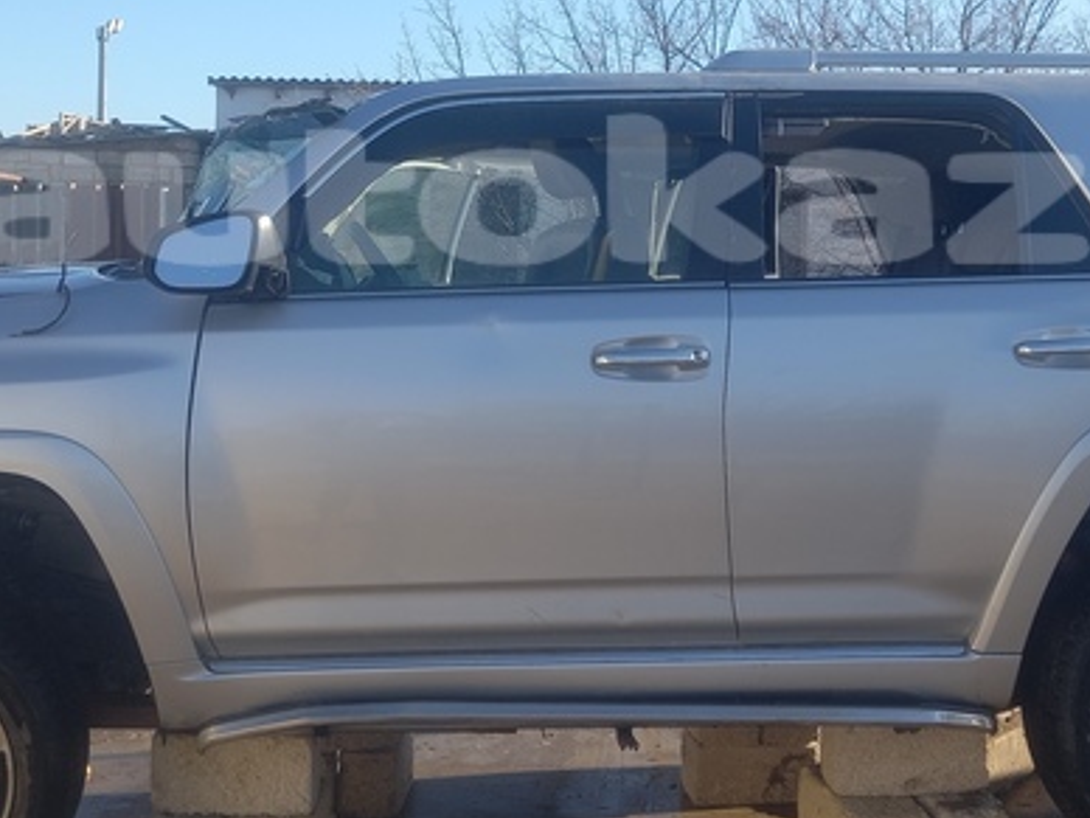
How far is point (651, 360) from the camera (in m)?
3.343
